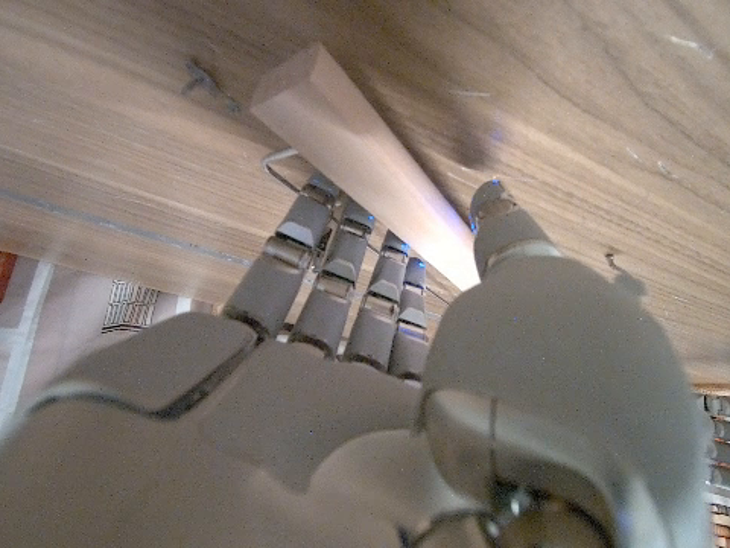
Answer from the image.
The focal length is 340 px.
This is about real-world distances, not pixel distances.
- Pixel (157, 291) is how far from pixel (20, 183)? Round it.
- 30 cm.
- Pixel (592, 81) is how far from pixel (15, 195)? Round it.
- 40 cm.
- Pixel (163, 99) is how far from pixel (557, 186)? Round it.
- 18 cm.
- When you look at this photo, can you tell me which of the two, pixel (592, 81) or pixel (557, 186), is positioned farther away from the camera that took it?
- Pixel (557, 186).
- What depth does the camera see pixel (163, 99) at? Round it.
- 16 cm.
- whats closer to the camera pixel (157, 291) or pixel (15, 195)
- Pixel (15, 195).
- Quick one: depth of pixel (143, 248)? Round it.
- 36 cm.
- Range to pixel (20, 183)? Round it.
- 27 cm.
